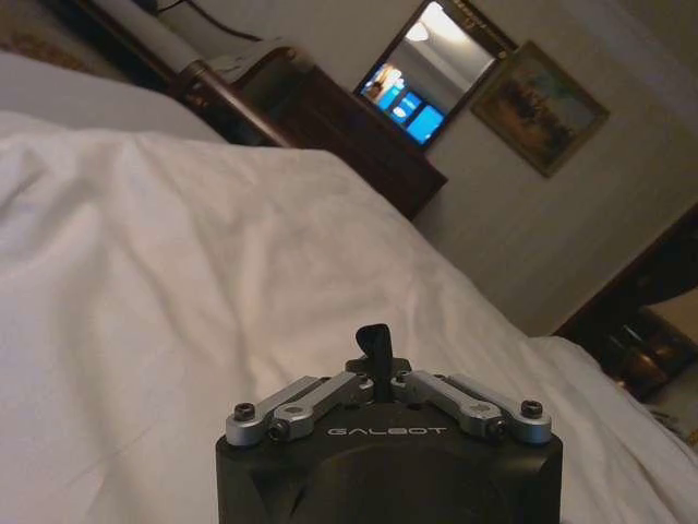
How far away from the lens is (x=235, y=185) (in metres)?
0.485

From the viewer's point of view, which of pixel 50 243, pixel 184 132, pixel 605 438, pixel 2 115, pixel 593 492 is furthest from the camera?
pixel 184 132

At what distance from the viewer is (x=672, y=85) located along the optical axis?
3.014 m

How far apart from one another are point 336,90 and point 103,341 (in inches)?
111.29

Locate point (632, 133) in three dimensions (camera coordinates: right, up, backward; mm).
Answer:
(2051, 979, -3113)

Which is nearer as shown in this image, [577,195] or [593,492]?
[593,492]

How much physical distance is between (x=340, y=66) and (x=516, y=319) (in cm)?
242.1

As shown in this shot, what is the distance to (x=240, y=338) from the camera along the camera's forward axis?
0.280m

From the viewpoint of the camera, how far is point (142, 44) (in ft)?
8.530

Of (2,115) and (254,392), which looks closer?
(254,392)

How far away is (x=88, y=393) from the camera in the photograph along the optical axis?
0.172m

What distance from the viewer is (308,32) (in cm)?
313.4

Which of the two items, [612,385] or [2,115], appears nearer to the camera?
[2,115]

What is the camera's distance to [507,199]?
3.311 m

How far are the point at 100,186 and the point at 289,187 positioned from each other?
16.09 inches

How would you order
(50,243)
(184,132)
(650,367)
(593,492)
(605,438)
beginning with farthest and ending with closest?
1. (650,367)
2. (184,132)
3. (605,438)
4. (593,492)
5. (50,243)

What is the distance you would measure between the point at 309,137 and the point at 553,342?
6.565 ft

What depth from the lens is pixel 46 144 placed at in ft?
0.995

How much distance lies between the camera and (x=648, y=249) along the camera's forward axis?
3223 mm

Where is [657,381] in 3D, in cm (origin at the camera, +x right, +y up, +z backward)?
(154.6, -57.5, -215.4)

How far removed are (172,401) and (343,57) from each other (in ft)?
11.039

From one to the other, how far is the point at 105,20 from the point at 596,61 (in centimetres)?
325.7

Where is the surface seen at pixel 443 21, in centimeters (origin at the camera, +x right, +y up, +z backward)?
(65.2, 174.3, -302.0)
